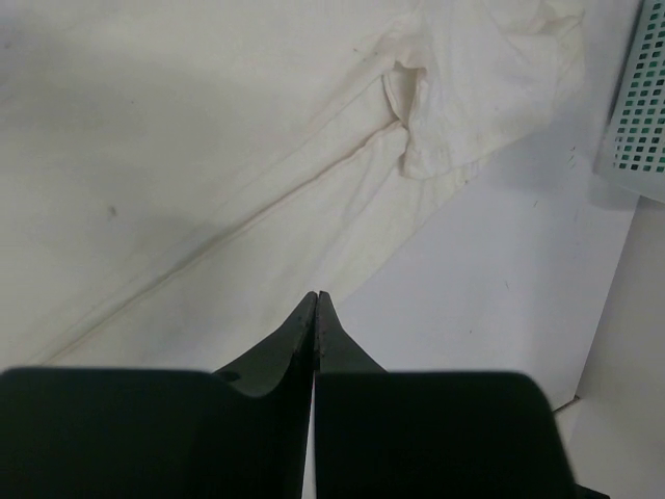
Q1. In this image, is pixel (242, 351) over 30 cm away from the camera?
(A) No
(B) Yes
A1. (A) No

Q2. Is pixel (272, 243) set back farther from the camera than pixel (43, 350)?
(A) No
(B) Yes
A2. (B) Yes

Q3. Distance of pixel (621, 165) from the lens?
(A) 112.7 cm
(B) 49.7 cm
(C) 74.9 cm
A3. (B) 49.7 cm

